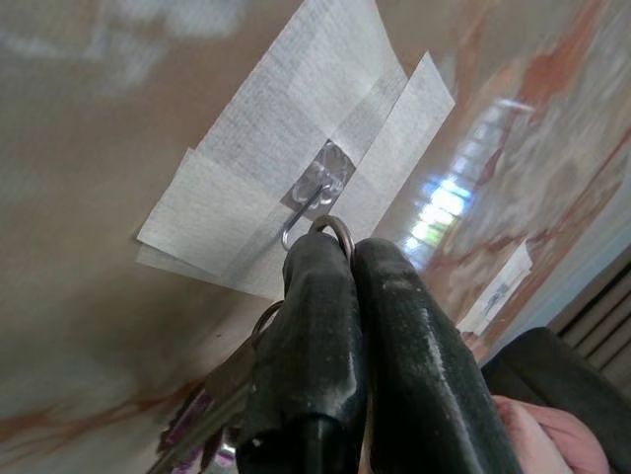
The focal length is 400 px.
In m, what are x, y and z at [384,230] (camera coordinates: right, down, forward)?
(0.031, 0.000, 0.175)

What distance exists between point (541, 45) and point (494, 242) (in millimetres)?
148

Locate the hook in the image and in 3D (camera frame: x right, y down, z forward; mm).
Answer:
[307, 206], at (-2, -8, 131)

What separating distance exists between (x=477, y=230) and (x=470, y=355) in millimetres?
209

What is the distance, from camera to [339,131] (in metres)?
0.12

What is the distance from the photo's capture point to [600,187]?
0.42 metres

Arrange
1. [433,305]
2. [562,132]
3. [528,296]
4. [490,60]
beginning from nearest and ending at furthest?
1. [433,305]
2. [490,60]
3. [562,132]
4. [528,296]

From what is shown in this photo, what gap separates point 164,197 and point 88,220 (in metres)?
0.02

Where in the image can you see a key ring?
[335,225]

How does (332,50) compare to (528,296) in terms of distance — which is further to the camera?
(528,296)

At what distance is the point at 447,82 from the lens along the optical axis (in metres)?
0.14

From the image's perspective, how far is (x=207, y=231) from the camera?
0.11 metres

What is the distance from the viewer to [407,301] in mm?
66

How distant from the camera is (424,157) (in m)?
0.16

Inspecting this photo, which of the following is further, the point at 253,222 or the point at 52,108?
the point at 253,222

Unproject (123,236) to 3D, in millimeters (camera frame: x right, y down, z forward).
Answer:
(-45, 1, 95)

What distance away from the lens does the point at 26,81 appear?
68 millimetres

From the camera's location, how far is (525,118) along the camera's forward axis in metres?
0.21
